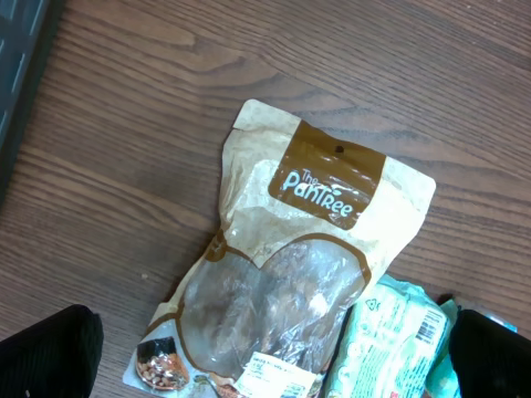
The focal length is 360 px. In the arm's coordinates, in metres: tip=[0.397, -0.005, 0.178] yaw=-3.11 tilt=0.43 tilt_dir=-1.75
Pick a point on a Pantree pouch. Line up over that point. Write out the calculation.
Pantree pouch: pixel (325, 203)
Where the gripper would land: (248, 242)
Gap right in the picture ~ 0.054 m
Gap up in the picture ~ 0.025 m
Picture right, in the arm's axes = (cos(yaw), sin(yaw)) = (cos(-3.11), sin(-3.11)) = (-1.000, -0.032)
Picture up, in the arm's axes = (-sin(yaw), cos(yaw)) = (0.032, -1.000)
Move = gap right * picture right + gap up * picture up = 0.054 * (-1.000, -0.032) + 0.025 * (0.032, -1.000) = (-0.053, -0.027) m
New position = tip + move = (0.397, -0.005) + (-0.053, -0.027) = (0.344, -0.032) m
Length of the move = sqrt((-0.053)**2 + (-0.027)**2) = 0.059 m
Lined up to begin with (within 0.02 m)? 0.059 >= 0.02, so no
